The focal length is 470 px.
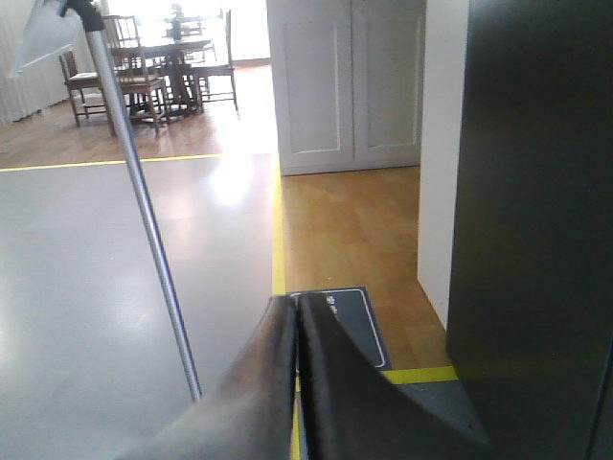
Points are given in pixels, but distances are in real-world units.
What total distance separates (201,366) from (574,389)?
102.5 centimetres

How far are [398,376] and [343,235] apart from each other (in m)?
0.852

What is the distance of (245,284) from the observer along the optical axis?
1.807 meters

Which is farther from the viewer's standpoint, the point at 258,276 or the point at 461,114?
the point at 258,276

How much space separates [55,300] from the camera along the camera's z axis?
1749mm

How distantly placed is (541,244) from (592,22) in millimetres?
348

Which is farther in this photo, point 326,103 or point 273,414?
point 326,103

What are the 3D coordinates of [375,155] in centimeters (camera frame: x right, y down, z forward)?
(49.3, -32.0, 283.0)

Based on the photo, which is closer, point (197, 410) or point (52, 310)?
point (197, 410)

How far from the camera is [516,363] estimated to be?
2.980 feet

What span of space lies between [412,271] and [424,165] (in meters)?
0.485

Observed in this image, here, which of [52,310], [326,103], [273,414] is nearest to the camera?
[273,414]

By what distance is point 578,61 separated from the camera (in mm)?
666

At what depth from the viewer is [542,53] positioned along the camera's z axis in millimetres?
751

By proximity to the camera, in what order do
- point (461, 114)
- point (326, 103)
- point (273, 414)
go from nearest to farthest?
point (273, 414) → point (461, 114) → point (326, 103)

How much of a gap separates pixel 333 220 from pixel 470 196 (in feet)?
3.944

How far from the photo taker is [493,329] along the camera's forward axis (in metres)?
1.005

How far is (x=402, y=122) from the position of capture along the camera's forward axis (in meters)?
2.729

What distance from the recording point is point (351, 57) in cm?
254.6

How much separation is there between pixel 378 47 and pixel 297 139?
67.2 cm

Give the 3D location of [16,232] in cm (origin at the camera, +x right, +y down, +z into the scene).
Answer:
(-130.3, 11.0, 224.0)

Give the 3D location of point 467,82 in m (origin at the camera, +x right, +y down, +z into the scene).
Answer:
(0.386, -0.279, 1.049)

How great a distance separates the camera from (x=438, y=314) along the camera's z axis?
5.150 ft
